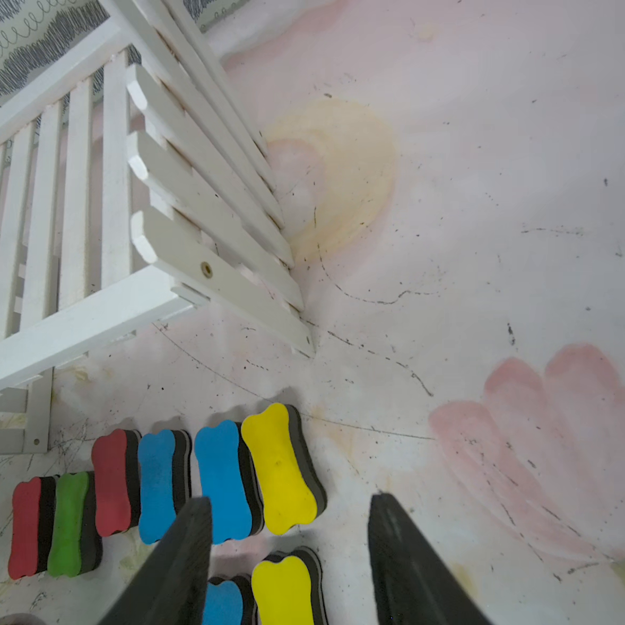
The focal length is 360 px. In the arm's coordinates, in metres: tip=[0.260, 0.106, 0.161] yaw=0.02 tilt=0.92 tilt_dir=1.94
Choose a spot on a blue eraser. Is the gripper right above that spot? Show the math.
Blue eraser: at (225, 471)
Going straight down, the gripper lands at: (385, 486)
Error right in the picture ~ -0.104 m
Error up in the picture ~ 0.006 m
Picture right, in the arm's axes = (cos(yaw), sin(yaw)) = (cos(0.02), sin(0.02)) = (1.000, 0.020)
Picture up, in the arm's axes = (-sin(yaw), cos(yaw)) = (-0.020, 1.000)
Move = error right * picture right + error up * picture up = -0.104 * (1.000, 0.020) + 0.006 * (-0.020, 1.000) = (-0.104, 0.004) m
New position = tip + move = (0.260, 0.106) + (-0.104, 0.004) = (0.156, 0.110) m
Distance to move = sqrt((-0.104)**2 + 0.004**2) = 0.104 m
Lined up (within 0.02 m)? 0.104 >= 0.02, so no
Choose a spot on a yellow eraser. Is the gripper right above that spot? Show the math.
Yellow eraser: at (271, 430)
Going straight down, the gripper lands at: (385, 486)
Error right in the picture ~ -0.068 m
Error up in the picture ~ 0.030 m
Picture right, in the arm's axes = (cos(yaw), sin(yaw)) = (cos(0.02), sin(0.02)) = (1.000, 0.020)
Picture up, in the arm's axes = (-sin(yaw), cos(yaw)) = (-0.020, 1.000)
Move = error right * picture right + error up * picture up = -0.068 * (1.000, 0.020) + 0.030 * (-0.020, 1.000) = (-0.069, 0.029) m
New position = tip + move = (0.260, 0.106) + (-0.069, 0.029) = (0.191, 0.135) m
Distance to move = sqrt((-0.069)**2 + 0.029**2) = 0.075 m
Lined up (within 0.02 m)? 0.075 >= 0.02, so no
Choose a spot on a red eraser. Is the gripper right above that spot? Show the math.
Red eraser: at (116, 447)
Going straight down, the gripper lands at: (385, 486)
Error right in the picture ~ -0.211 m
Error up in the picture ~ 0.021 m
Picture right, in the arm's axes = (cos(yaw), sin(yaw)) = (cos(0.02), sin(0.02)) = (1.000, 0.020)
Picture up, in the arm's axes = (-sin(yaw), cos(yaw)) = (-0.020, 1.000)
Move = error right * picture right + error up * picture up = -0.211 * (1.000, 0.020) + 0.021 * (-0.020, 1.000) = (-0.211, 0.017) m
New position = tip + move = (0.260, 0.106) + (-0.211, 0.017) = (0.049, 0.123) m
Distance to move = sqrt((-0.211)**2 + 0.017**2) = 0.212 m
Lined up (within 0.02 m)? 0.212 >= 0.02, so no
